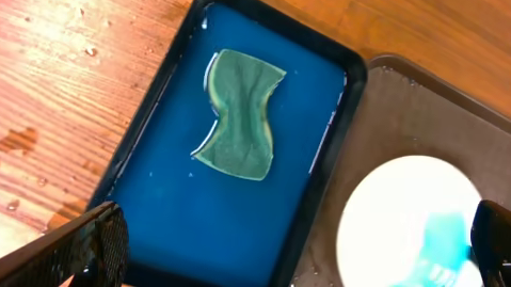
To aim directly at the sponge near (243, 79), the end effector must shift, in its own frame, down.
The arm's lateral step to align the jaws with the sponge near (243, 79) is 5.2 cm to the left.
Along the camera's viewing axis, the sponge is 32.3 cm out.
